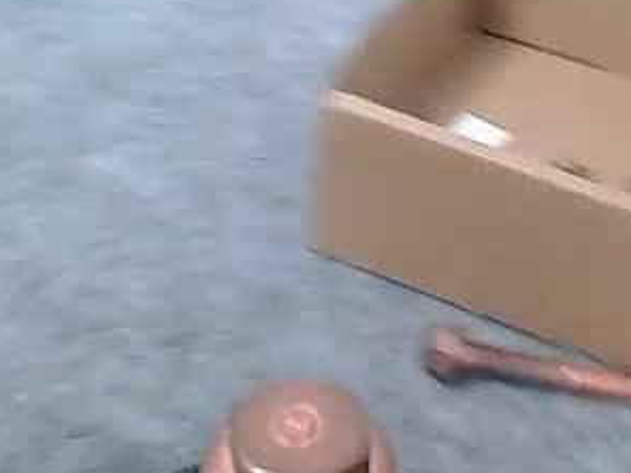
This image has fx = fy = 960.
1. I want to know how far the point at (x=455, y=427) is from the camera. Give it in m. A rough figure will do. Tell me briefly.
Close to 0.30 metres.
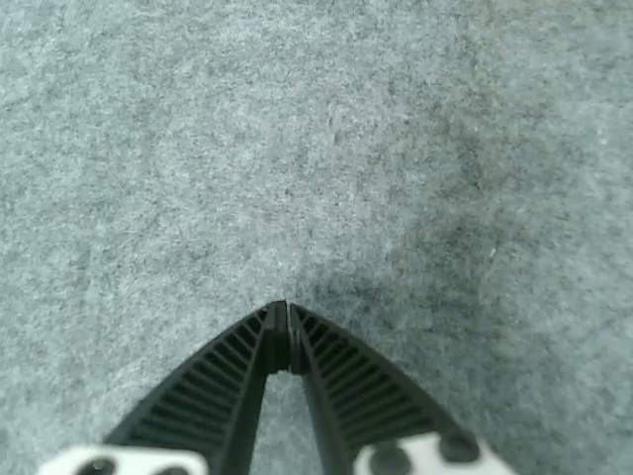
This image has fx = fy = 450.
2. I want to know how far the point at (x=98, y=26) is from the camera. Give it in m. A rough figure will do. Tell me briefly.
Close to 0.19 metres.
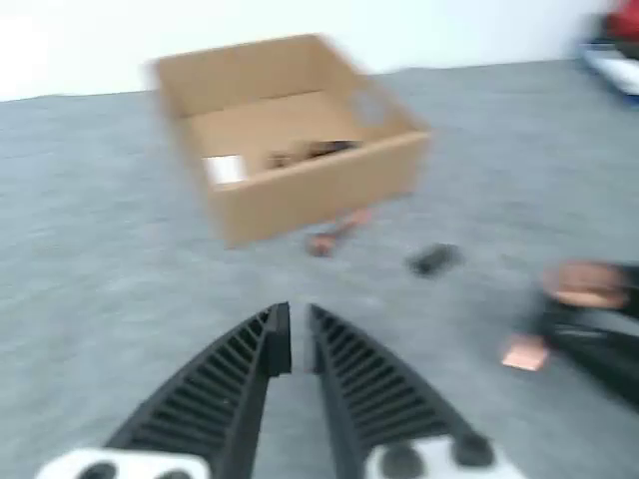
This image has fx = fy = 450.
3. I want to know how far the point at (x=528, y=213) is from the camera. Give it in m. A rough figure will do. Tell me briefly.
Close to 0.42 metres.
